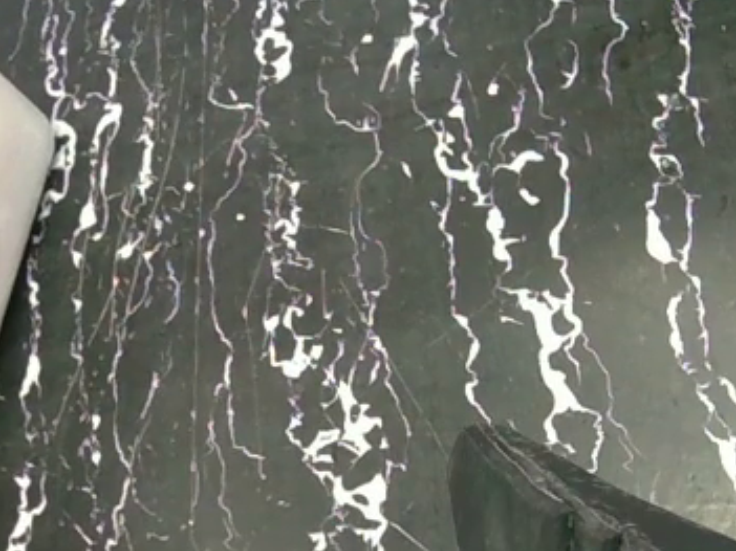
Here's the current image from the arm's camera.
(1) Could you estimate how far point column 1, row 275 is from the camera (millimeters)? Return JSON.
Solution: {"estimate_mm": 563}
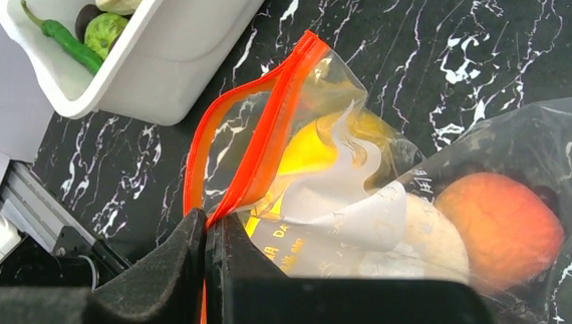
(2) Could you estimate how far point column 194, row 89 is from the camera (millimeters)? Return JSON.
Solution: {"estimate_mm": 485}
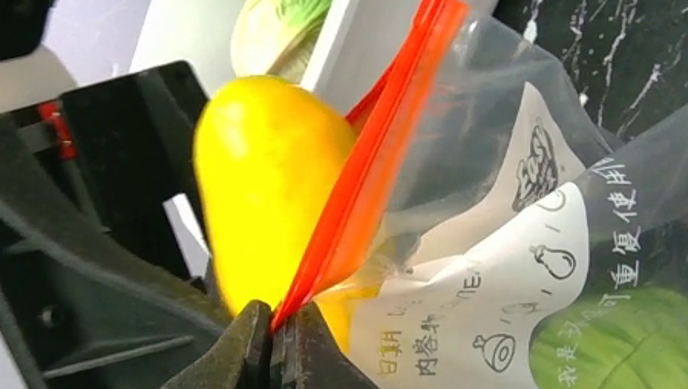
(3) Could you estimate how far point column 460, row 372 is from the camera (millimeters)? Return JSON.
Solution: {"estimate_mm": 156}
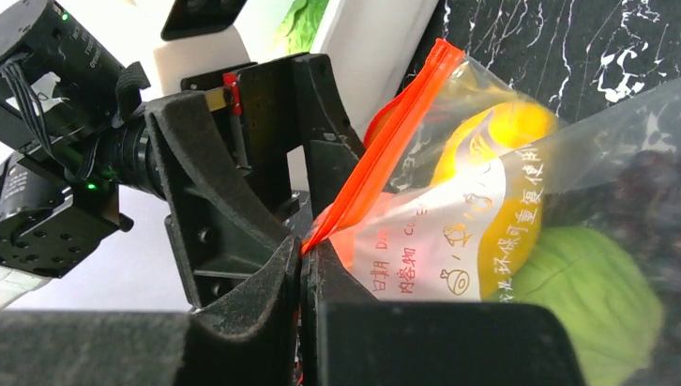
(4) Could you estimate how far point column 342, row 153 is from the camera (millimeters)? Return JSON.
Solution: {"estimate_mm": 220}
